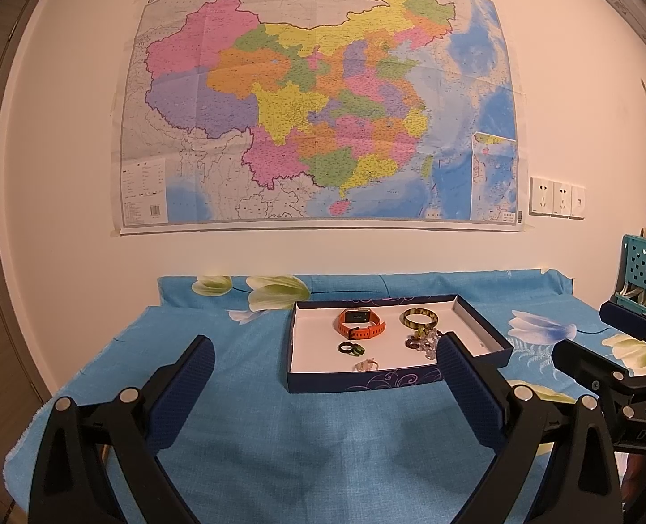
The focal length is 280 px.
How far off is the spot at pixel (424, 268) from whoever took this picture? 0.539 m or so.
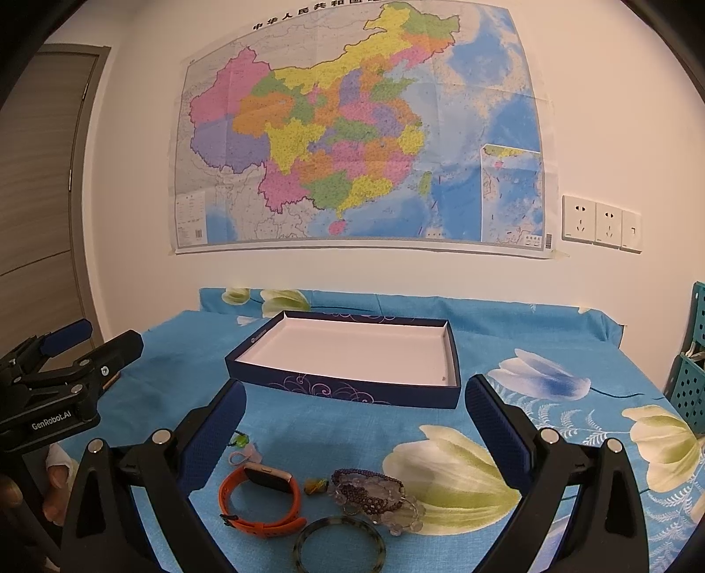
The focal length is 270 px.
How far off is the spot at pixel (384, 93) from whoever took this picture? 0.401 m or so.
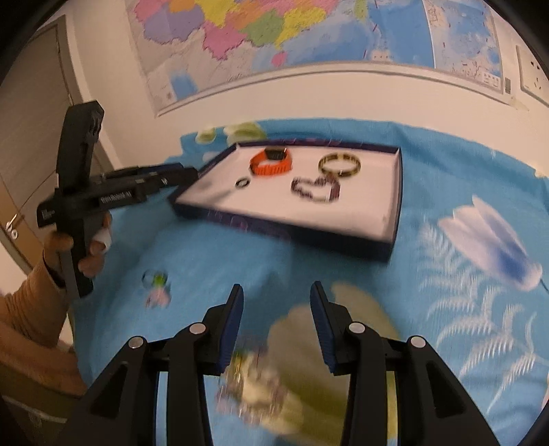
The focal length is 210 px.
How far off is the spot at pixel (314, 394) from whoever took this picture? 0.107 m or so.
